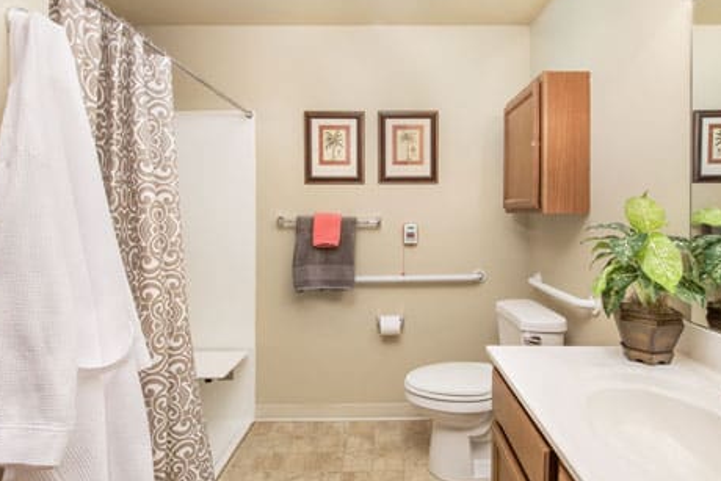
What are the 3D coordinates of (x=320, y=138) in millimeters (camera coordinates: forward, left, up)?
(2506, 226, 607)

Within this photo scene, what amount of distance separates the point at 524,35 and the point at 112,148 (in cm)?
225

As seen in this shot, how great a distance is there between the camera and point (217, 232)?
99.6 inches

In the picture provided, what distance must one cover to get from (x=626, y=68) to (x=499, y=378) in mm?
1192

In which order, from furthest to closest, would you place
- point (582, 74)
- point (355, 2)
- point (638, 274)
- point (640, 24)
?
point (355, 2) > point (582, 74) > point (640, 24) > point (638, 274)

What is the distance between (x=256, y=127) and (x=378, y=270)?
1123 millimetres

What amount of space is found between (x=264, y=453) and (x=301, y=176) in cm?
155

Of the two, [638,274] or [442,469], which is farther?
[442,469]

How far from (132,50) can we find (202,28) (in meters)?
1.34

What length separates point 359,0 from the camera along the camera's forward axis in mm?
2218

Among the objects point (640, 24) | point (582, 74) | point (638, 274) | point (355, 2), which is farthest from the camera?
point (355, 2)

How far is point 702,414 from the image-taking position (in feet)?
2.60

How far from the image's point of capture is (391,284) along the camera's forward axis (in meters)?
2.50

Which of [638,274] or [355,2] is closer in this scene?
[638,274]

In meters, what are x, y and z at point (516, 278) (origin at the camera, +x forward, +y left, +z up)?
(2.43, -0.96, -0.23)

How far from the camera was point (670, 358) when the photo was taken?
1.03m

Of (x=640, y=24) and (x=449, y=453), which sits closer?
(x=640, y=24)

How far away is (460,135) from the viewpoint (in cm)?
246

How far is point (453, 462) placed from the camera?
1858 mm

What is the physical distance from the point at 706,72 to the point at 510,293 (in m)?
1.59

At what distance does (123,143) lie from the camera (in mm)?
1399

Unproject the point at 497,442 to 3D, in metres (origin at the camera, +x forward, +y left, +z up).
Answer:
(1.16, -0.40, -0.59)

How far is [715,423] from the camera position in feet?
2.52
